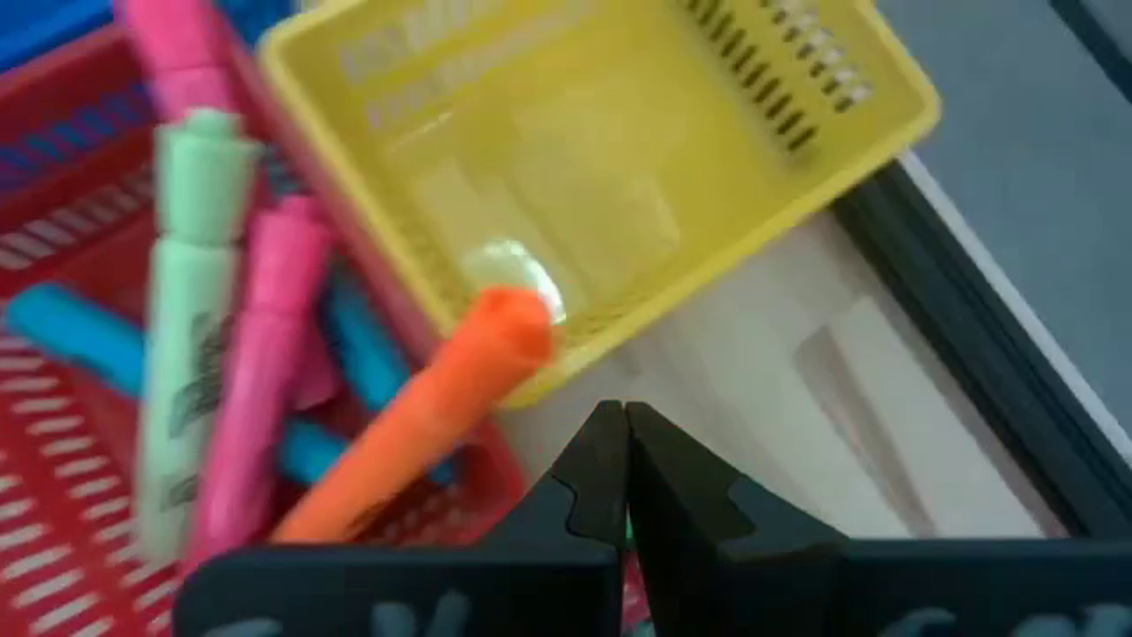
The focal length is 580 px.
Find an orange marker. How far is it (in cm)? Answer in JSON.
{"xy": [497, 351], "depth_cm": 10.6}
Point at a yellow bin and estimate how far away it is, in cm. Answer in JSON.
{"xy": [575, 147], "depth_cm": 20.3}
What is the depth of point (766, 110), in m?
0.21
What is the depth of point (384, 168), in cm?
19.1
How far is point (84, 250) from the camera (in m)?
0.18
